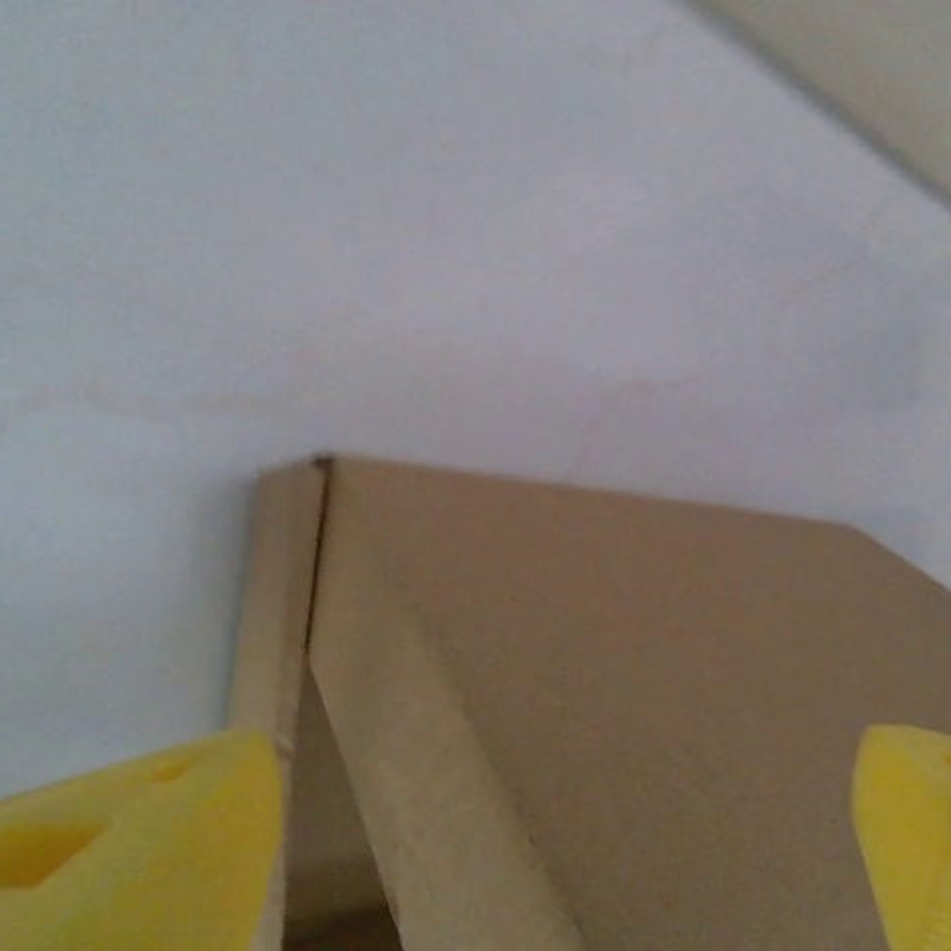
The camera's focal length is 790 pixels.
Q1. what's the forward distance to the brown cardboard at (669, 675) from the fingertips along the tool axis
a. 17 centimetres b. 9 centimetres
A1. b. 9 centimetres

Q2. How much lateral travel brings the tool tip in line with the brown cardboard at (669, 675)?
a. right 3 centimetres b. left 3 centimetres
A2. a. right 3 centimetres

